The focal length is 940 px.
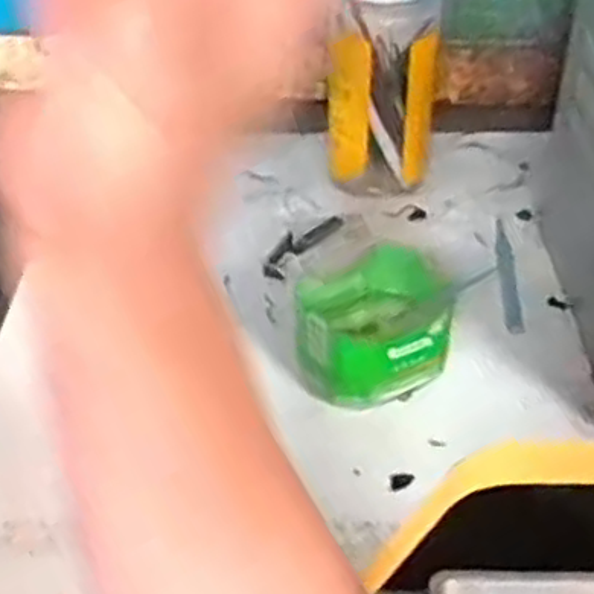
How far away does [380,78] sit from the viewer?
0.766 metres

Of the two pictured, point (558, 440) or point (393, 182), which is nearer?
point (558, 440)

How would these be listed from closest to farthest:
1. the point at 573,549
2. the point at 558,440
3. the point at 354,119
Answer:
the point at 558,440, the point at 354,119, the point at 573,549

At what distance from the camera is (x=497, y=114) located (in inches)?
44.37

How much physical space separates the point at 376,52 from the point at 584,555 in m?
0.615

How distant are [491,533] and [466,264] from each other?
16.92 inches

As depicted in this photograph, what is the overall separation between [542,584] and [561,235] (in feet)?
1.703

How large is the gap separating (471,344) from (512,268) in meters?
0.113

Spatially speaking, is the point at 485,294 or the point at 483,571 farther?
the point at 483,571

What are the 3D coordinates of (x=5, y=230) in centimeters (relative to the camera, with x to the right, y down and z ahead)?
(-7.5, -1.7, 24.4)

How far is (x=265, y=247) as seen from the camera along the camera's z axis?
0.771m

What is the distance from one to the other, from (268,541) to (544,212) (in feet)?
1.686

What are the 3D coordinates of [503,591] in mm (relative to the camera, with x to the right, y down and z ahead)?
(240, 342, 1063)

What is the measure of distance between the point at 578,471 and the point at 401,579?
538mm

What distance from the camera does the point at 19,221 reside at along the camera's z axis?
9.37 inches

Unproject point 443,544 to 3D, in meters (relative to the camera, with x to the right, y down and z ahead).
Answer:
(0.169, 0.284, 1.055)

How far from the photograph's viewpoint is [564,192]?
72.1 centimetres

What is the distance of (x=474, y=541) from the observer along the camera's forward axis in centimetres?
104.5

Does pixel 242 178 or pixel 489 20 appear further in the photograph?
pixel 489 20

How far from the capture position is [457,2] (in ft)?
3.548

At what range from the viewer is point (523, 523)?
40.32 inches

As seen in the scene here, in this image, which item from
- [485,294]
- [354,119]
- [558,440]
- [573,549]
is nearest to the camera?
[558,440]

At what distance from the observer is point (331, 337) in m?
0.569
